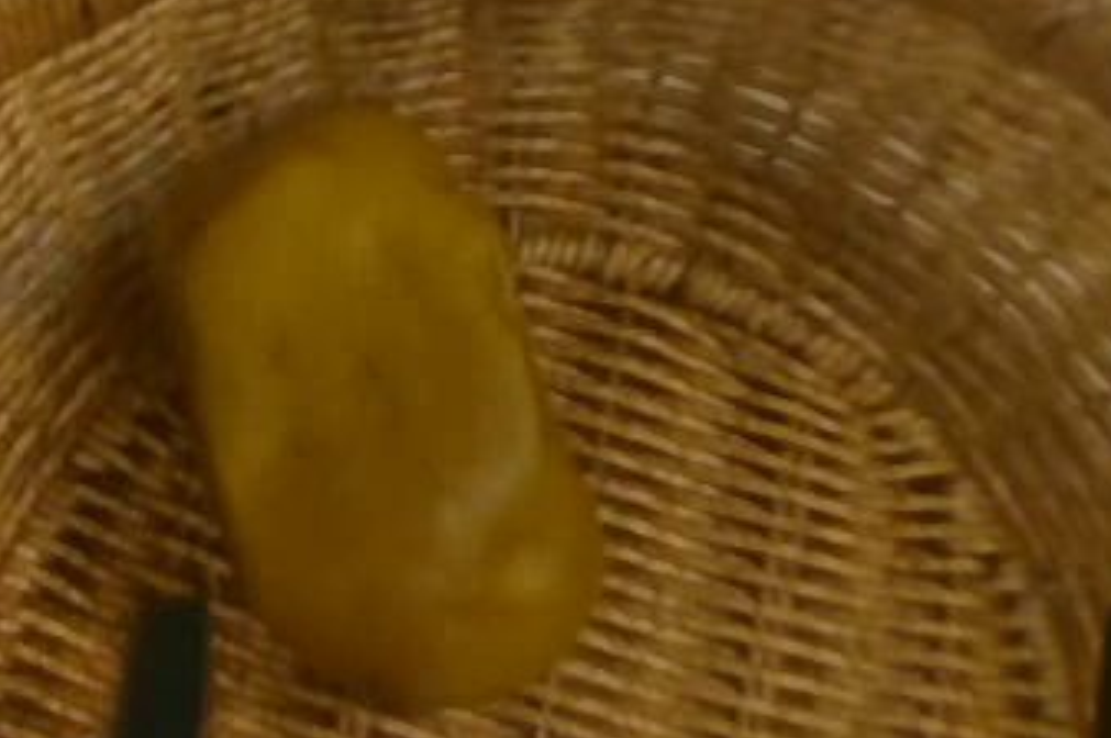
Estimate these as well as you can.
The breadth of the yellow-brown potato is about 4.6 cm.
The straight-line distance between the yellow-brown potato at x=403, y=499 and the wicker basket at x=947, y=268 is 9.5 cm.
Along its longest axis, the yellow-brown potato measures 8.4 cm.
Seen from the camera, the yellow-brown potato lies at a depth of 26.6 cm.
